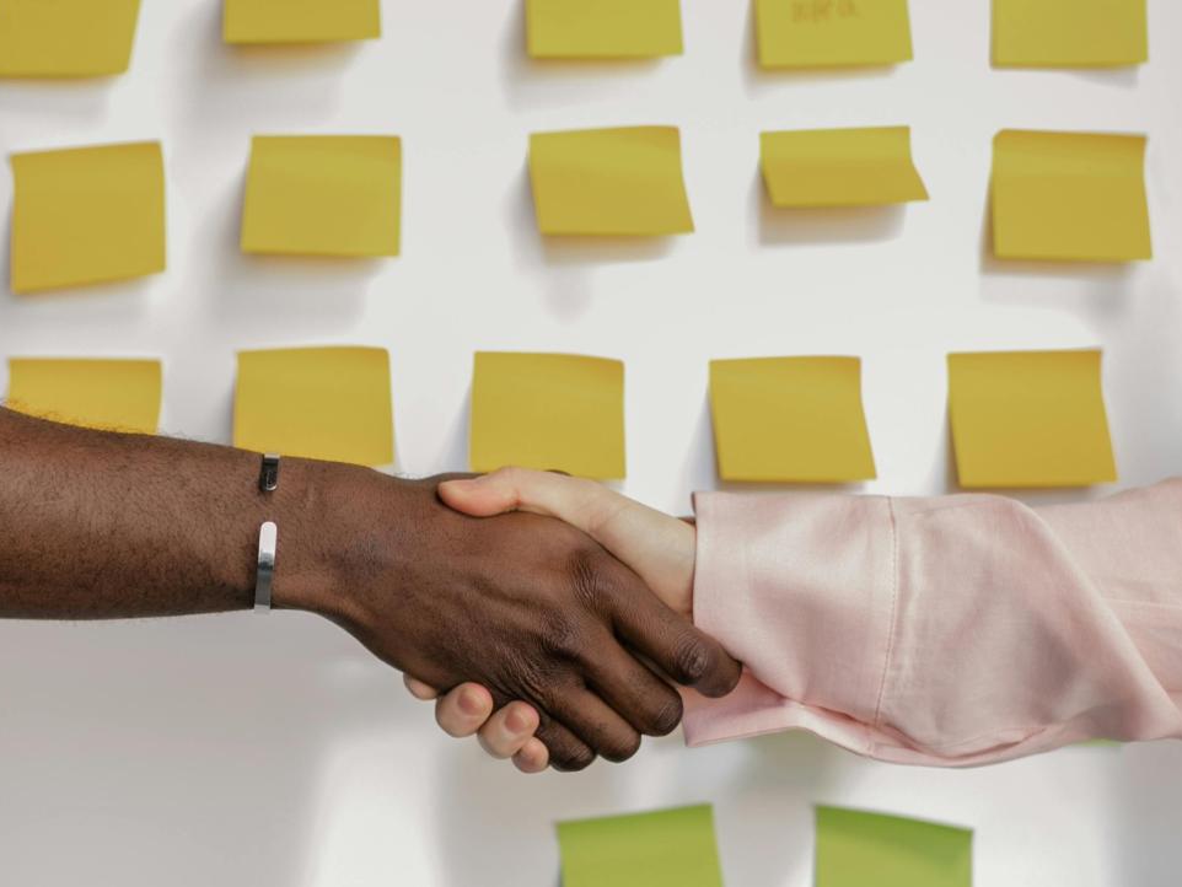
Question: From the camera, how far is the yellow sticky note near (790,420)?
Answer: Roughly 934 millimetres.

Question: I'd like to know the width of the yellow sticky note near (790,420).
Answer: Best guess: 76 millimetres.

